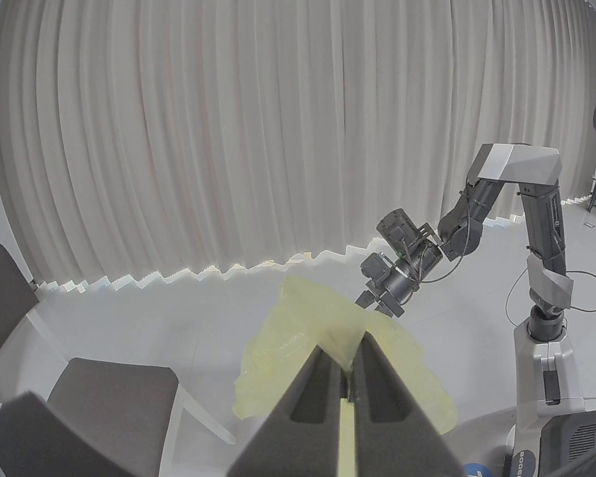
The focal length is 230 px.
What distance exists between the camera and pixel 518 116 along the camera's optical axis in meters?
1.032

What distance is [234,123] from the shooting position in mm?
1124

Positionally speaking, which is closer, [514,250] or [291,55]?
[291,55]

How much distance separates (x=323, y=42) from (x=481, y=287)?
1.607 metres

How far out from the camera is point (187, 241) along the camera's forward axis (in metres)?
1.380

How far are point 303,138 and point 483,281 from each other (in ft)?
4.358

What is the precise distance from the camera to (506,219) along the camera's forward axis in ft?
5.108

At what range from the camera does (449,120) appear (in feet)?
3.628

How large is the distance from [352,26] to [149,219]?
62.23 inches

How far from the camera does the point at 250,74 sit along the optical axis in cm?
100.3

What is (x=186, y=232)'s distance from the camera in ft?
4.475

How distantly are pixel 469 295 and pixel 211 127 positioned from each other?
165.5 centimetres

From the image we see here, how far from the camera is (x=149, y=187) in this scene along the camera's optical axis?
124.5 cm

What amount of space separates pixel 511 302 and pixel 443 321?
43.1 centimetres

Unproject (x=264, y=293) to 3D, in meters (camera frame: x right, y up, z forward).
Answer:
(-0.190, -0.311, 1.317)

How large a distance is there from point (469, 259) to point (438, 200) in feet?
1.494

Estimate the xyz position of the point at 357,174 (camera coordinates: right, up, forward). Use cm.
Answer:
(34.8, 37.8, 129.5)

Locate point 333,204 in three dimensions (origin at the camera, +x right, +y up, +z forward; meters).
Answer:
(0.215, 0.204, 1.375)

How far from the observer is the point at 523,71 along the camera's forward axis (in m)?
0.849

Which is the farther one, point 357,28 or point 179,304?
point 179,304

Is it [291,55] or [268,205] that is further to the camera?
[268,205]
